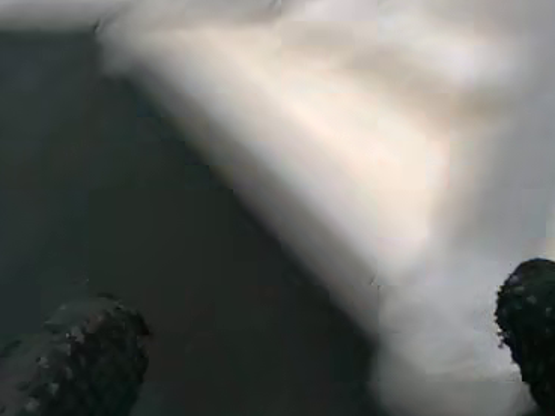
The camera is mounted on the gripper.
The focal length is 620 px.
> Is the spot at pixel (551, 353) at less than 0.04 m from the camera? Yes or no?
No
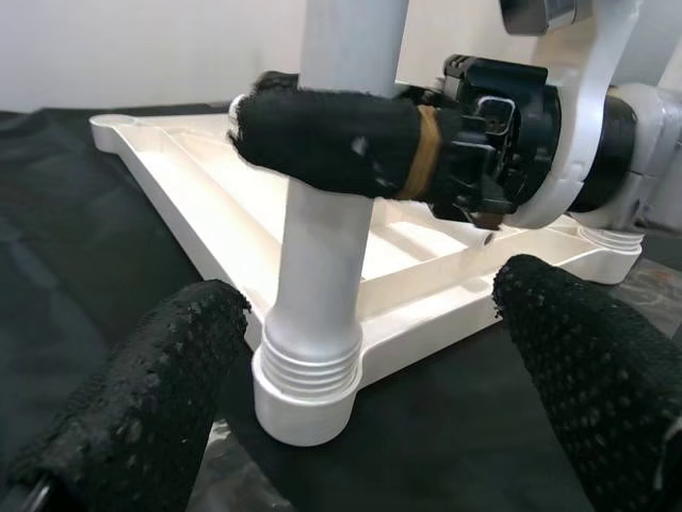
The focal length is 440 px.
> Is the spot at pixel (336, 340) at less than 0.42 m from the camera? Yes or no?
Yes
